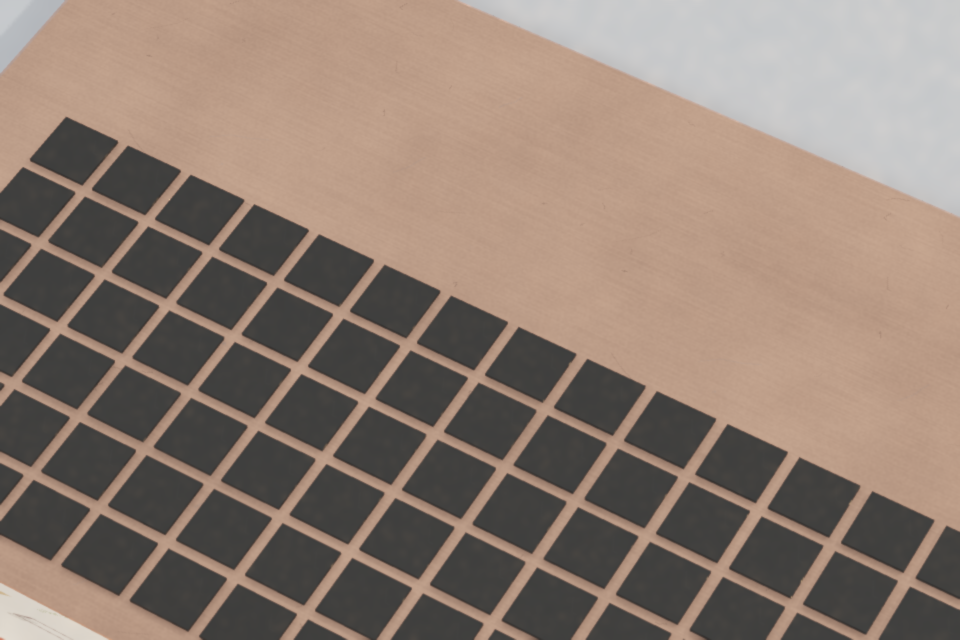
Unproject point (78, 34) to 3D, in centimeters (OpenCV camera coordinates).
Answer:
(-10.4, -7.4, 84.9)

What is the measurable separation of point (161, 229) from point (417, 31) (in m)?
0.09

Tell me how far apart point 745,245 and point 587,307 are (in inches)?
1.71

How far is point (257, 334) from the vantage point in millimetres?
789

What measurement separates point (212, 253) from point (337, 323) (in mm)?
38

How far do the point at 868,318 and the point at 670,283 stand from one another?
4.9cm

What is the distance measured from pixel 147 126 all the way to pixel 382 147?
0.06m

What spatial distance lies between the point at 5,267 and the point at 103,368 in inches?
1.59

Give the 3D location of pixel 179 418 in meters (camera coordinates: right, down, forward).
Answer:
(-0.071, 0.023, 0.775)

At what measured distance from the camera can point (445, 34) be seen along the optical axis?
2.779 feet

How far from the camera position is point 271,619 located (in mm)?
741

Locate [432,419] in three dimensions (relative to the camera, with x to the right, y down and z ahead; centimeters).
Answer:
(-1.1, 2.4, 77.4)

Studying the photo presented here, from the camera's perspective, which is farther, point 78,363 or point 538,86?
point 538,86

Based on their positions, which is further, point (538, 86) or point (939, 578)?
point (538, 86)

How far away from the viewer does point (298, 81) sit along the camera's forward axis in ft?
2.75

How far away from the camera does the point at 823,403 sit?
0.78 m

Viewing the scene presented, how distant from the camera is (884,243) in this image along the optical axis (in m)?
0.80

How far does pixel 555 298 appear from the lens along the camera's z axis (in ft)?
2.61

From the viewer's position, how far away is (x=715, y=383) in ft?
2.56

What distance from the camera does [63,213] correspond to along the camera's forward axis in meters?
0.81
